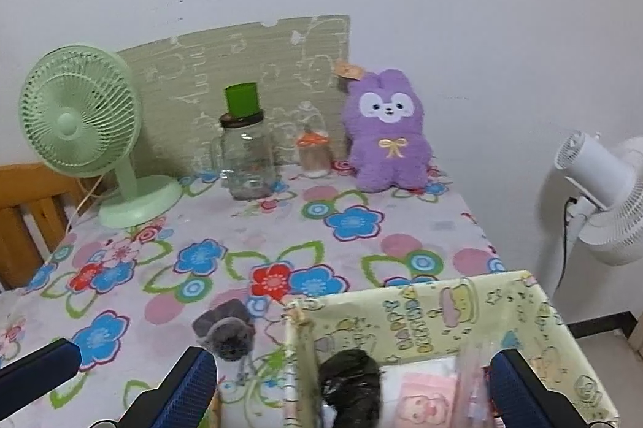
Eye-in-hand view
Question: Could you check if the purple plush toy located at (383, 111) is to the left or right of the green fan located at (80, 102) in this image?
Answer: Right

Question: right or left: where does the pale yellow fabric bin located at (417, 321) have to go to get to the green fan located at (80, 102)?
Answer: Left

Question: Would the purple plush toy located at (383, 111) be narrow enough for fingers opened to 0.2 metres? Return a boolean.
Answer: True

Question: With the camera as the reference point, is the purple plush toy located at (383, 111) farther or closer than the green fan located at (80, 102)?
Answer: Farther

